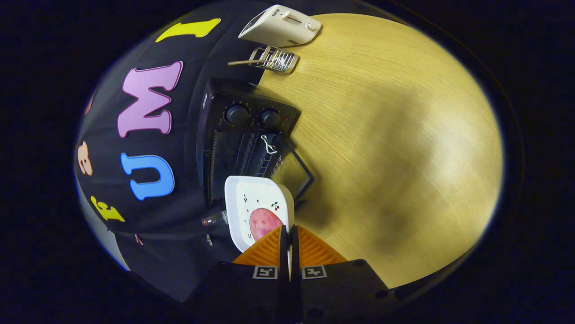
sensor-to-spot at pixel (416, 160) distance (m)	0.154
depth difference (the spot at pixel (180, 233) farther than the spot at pixel (216, 92)) (m)	0.461
nearest to cam (the spot at pixel (390, 162)|the spot at pixel (295, 143))	spot at pixel (390, 162)
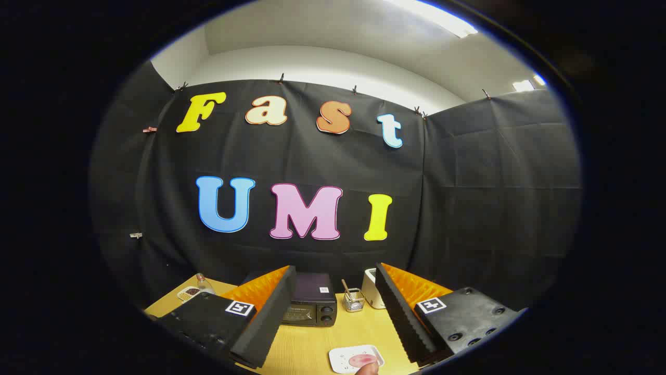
sensor-to-spot at pixel (237, 199) distance (m)	0.732
depth difference (the spot at pixel (448, 247) farther than the spot at pixel (367, 316)) (m)	0.341
nearest to cam (the spot at pixel (383, 86)|the spot at pixel (354, 209))	spot at pixel (354, 209)
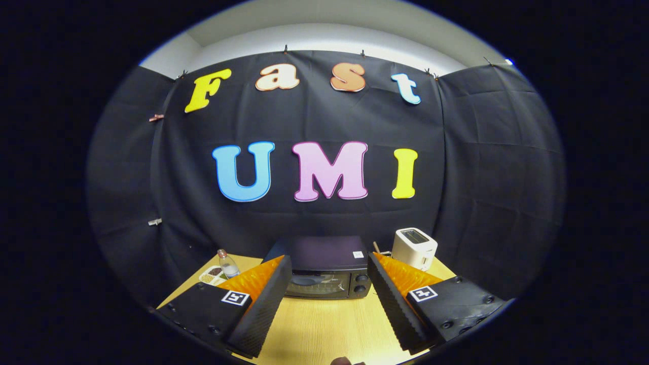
sensor-to-spot at pixel (367, 212) distance (m)	0.863
nearest to cam (the spot at pixel (323, 87)|the spot at pixel (422, 180))	spot at pixel (323, 87)
